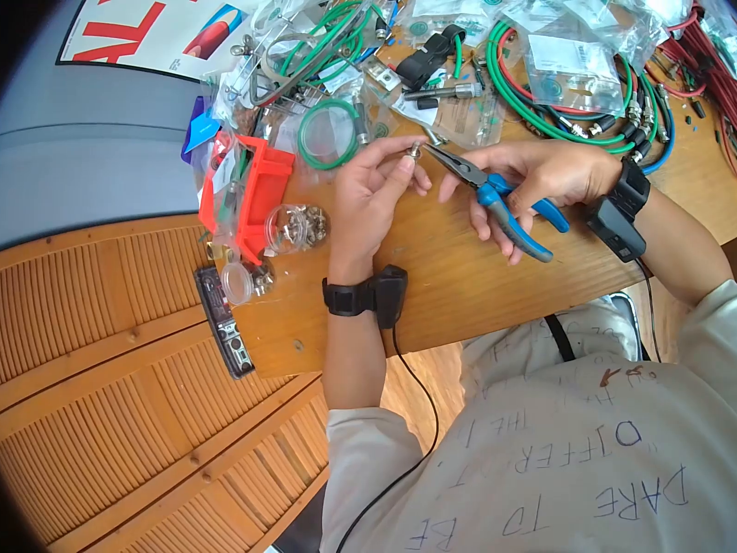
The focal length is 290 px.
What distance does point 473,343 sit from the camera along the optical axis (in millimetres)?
467

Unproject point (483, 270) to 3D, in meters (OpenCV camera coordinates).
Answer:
(0.128, -0.008, 0.301)

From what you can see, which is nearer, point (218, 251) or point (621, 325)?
point (621, 325)

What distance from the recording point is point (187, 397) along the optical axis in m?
0.689

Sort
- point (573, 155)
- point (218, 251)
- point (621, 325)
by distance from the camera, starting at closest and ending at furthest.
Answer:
point (573, 155) → point (621, 325) → point (218, 251)

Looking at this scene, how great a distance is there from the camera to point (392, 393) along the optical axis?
1.258 meters

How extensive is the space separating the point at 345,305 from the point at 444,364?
1.004 m

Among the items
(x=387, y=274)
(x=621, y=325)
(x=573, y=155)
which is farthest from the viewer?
(x=621, y=325)

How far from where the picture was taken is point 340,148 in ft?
1.133

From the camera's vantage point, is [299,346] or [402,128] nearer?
[402,128]

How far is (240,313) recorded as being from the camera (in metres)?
0.514

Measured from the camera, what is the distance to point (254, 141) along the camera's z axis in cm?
32.0

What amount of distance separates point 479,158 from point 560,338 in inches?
11.80

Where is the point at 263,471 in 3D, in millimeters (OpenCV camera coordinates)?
(-389, 672, 773)

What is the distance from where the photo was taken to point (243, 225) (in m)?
0.351

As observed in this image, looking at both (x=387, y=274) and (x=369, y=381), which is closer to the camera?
(x=387, y=274)

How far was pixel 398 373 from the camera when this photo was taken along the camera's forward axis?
1232 mm

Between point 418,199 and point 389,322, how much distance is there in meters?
0.152

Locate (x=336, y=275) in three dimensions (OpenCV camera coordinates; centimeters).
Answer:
(-3.3, -0.1, 29.6)

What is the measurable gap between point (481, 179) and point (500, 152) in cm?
3.1

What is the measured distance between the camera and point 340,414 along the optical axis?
0.342 meters

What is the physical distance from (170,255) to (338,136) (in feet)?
2.634

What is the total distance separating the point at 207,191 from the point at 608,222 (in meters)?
0.506
